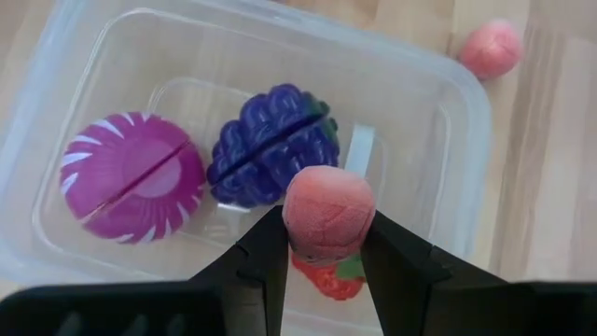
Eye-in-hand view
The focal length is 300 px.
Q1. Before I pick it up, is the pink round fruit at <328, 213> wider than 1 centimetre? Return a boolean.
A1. true

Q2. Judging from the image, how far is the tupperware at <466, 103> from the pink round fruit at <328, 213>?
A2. around 8.1 centimetres

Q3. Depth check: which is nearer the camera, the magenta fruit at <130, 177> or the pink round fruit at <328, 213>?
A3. the pink round fruit

